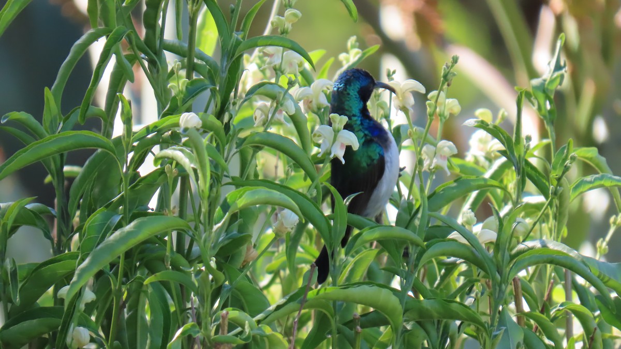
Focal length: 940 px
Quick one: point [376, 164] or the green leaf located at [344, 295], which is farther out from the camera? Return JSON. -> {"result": "point [376, 164]"}
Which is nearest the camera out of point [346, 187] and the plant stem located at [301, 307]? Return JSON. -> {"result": "plant stem located at [301, 307]"}
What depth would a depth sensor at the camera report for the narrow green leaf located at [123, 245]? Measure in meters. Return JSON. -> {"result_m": 0.418}
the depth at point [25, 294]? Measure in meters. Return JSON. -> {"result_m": 0.485}
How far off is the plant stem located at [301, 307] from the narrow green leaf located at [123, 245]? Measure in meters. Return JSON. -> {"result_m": 0.089}
